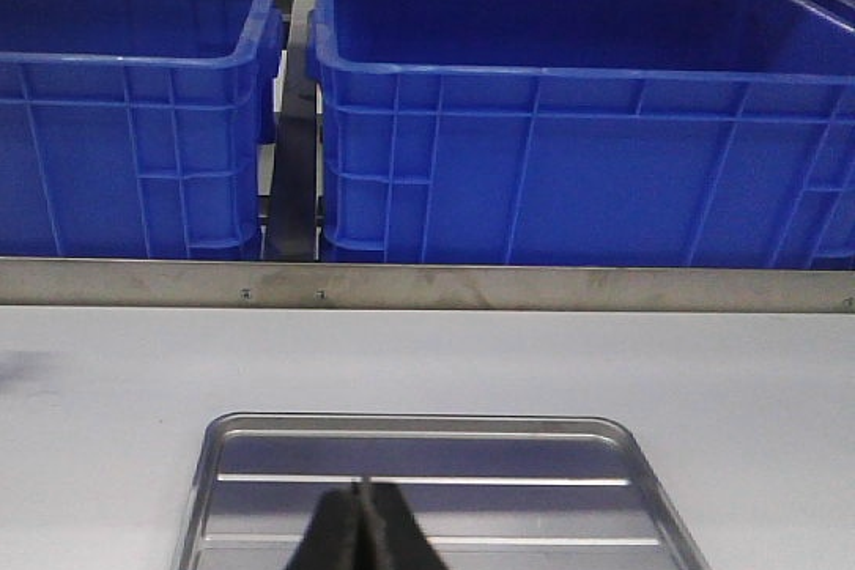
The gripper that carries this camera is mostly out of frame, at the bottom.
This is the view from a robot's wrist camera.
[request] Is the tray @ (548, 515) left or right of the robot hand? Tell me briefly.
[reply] Hmm, right.
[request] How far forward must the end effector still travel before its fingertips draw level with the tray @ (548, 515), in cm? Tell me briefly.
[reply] 23.1 centimetres or so.
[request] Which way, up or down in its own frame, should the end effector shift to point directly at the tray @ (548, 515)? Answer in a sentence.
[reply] The gripper should go down.
